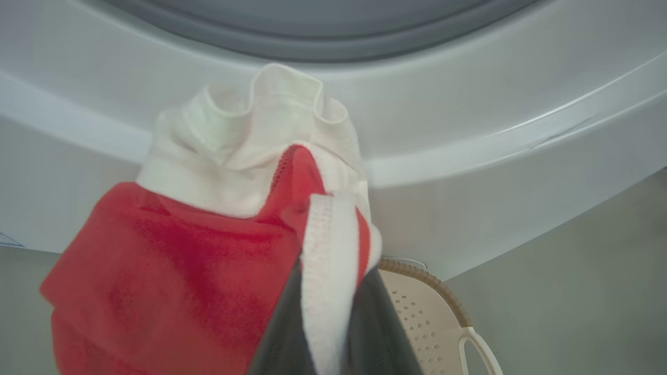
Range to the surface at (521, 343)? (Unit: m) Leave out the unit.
0.419

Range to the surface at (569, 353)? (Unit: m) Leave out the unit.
0.441

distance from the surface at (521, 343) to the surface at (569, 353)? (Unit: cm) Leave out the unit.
12.6

